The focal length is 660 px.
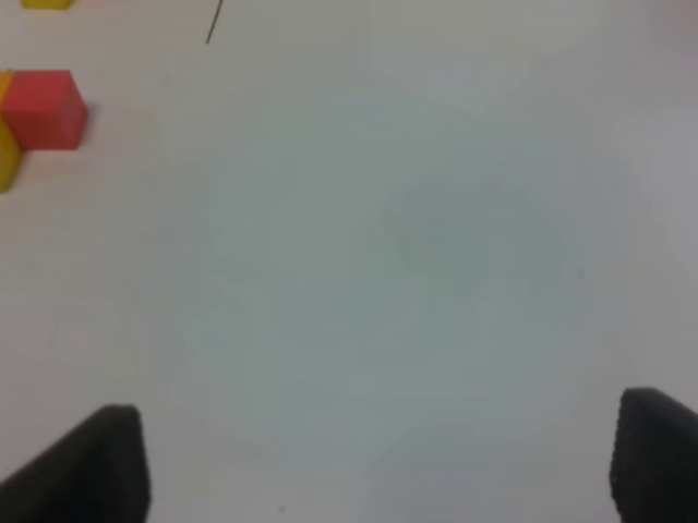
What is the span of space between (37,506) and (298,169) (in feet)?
1.30

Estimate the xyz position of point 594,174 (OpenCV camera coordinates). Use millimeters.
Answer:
(169, -61, 466)

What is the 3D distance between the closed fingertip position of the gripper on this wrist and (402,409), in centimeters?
25.3

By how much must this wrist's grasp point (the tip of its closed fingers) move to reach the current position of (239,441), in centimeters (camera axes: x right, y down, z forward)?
(-6.2, 6.6, 23.6)

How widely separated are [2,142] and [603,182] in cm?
41.1

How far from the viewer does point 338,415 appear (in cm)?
36.5

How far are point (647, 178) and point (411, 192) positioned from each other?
0.536 feet

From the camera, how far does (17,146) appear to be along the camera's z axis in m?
0.47

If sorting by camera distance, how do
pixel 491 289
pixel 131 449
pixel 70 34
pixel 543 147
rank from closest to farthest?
pixel 131 449 < pixel 491 289 < pixel 543 147 < pixel 70 34

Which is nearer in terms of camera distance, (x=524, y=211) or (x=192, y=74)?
(x=524, y=211)

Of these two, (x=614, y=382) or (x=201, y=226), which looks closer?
(x=614, y=382)

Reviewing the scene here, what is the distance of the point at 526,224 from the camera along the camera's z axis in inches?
17.35

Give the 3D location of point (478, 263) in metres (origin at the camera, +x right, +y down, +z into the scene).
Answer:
(0.081, 0.000, 0.423)

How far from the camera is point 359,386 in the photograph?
375mm

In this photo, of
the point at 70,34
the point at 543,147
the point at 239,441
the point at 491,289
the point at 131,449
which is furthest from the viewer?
the point at 70,34

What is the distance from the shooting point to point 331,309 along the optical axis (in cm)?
40.4

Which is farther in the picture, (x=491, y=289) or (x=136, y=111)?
(x=136, y=111)

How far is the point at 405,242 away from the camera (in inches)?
17.05

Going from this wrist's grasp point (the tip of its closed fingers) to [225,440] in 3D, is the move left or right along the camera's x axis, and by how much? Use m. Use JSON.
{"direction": "left", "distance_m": 0.070}

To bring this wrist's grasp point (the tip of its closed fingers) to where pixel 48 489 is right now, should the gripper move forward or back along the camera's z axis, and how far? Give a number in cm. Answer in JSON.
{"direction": "back", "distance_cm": 3.2}

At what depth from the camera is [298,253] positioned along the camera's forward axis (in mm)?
428

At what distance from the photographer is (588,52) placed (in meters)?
0.54

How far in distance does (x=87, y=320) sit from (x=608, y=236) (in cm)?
33.0

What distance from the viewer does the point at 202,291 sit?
0.41 metres

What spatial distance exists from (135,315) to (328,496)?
0.524 ft

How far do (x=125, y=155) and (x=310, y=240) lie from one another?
15.5 cm

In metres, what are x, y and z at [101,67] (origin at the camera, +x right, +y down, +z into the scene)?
(-0.199, -0.156, 0.535)
